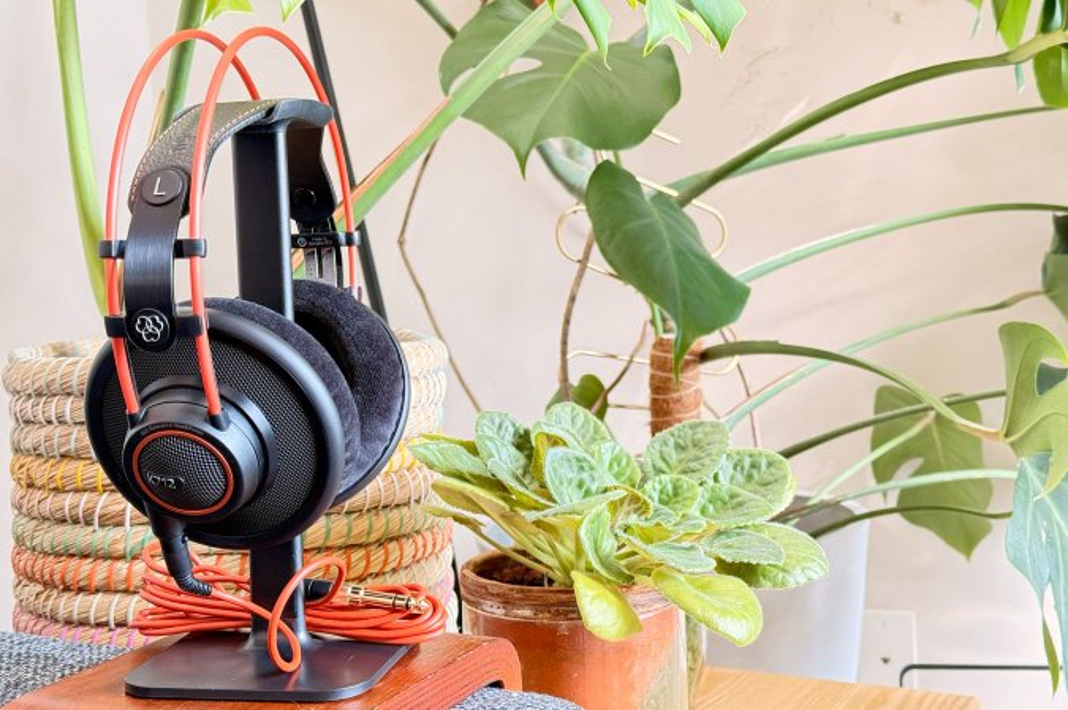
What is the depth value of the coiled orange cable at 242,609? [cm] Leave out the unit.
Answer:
83.9
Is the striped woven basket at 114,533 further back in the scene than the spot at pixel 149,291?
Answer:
Yes.
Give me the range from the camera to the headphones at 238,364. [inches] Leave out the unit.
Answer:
29.7
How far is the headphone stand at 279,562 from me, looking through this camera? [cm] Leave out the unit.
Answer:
82.6
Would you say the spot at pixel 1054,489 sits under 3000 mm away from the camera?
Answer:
Yes.
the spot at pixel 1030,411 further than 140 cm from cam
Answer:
No.
